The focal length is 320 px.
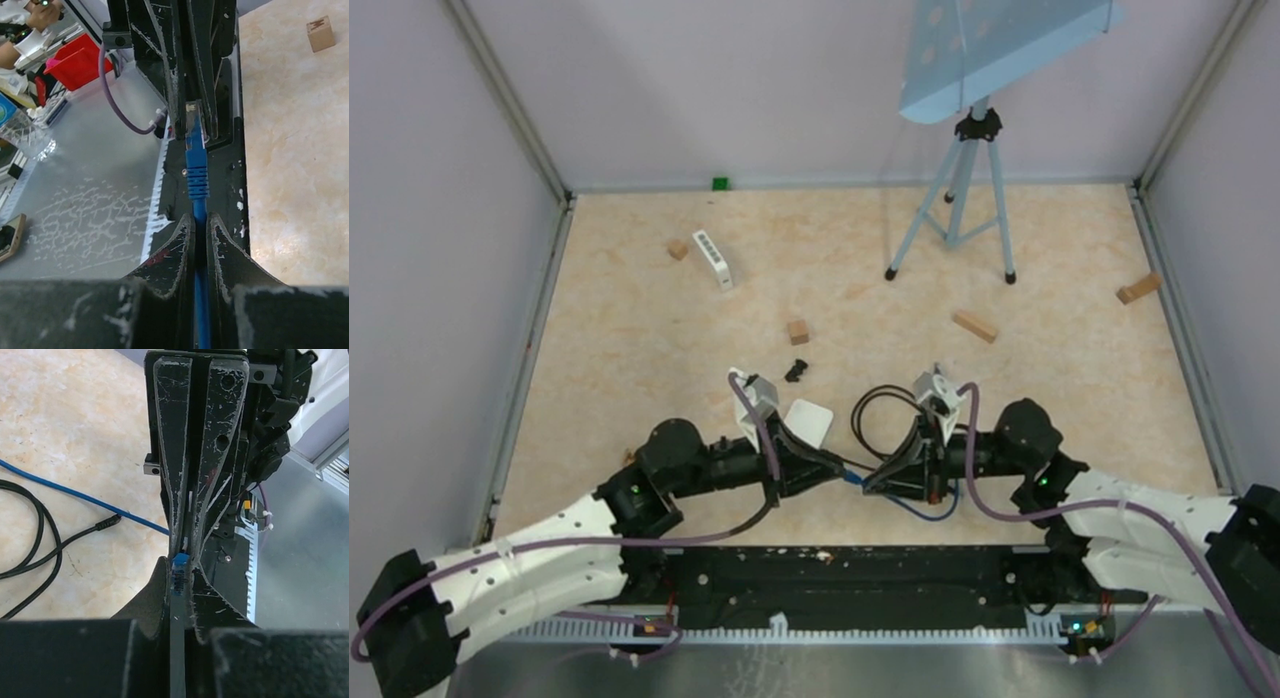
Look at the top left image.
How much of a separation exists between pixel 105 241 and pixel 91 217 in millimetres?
63

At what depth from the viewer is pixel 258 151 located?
1.206 ft

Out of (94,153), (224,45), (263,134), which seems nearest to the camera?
(224,45)

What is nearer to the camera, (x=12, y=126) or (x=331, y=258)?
(x=331, y=258)

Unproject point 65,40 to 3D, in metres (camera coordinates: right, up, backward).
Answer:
(-0.380, 0.475, -1.164)

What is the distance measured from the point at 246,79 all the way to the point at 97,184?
28.3 cm

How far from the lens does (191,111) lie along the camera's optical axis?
0.437ft

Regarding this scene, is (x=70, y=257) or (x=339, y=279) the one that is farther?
(x=70, y=257)

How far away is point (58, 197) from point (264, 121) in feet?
1.199

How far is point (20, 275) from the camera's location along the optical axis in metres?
0.482

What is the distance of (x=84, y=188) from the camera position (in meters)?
0.530

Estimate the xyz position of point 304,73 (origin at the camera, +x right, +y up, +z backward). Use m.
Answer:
(0.174, 0.136, -0.404)

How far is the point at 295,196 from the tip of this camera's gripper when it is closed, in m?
0.188

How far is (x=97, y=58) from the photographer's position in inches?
31.17

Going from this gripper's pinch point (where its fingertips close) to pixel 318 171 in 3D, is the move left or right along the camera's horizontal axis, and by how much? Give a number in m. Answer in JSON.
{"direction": "right", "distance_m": 0.132}

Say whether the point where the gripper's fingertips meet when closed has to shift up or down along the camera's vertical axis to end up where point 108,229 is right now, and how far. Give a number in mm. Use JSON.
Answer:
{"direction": "down", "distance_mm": 52}

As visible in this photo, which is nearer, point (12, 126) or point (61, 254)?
point (61, 254)

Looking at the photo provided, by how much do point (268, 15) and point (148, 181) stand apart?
0.375 m

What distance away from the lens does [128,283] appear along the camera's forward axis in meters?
0.035

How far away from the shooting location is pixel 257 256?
0.951 ft

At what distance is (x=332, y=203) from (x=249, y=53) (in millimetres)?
326

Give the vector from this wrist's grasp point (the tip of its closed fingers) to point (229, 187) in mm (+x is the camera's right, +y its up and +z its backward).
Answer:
(49, 6, -209)

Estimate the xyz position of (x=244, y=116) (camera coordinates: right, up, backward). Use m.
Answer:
(0.096, 0.079, -0.422)

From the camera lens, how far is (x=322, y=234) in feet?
0.864

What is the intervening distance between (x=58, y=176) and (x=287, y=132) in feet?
1.400

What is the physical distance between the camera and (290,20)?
19.76 inches

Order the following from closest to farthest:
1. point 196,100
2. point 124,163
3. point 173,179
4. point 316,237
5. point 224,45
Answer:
point 196,100, point 224,45, point 316,237, point 173,179, point 124,163
